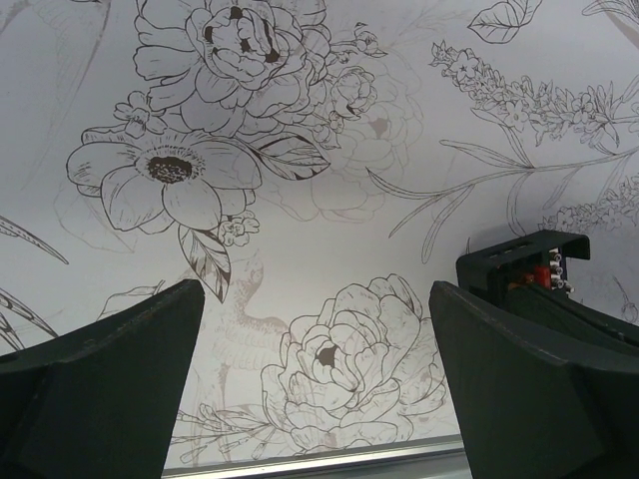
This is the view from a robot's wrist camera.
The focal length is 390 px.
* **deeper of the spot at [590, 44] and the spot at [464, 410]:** The spot at [590, 44]
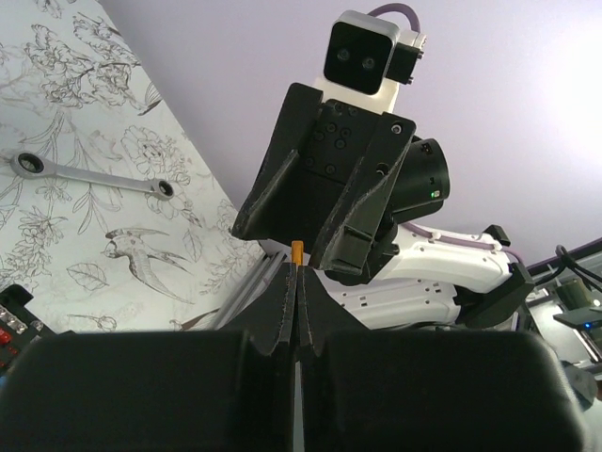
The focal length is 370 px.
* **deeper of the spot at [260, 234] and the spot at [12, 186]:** The spot at [12, 186]
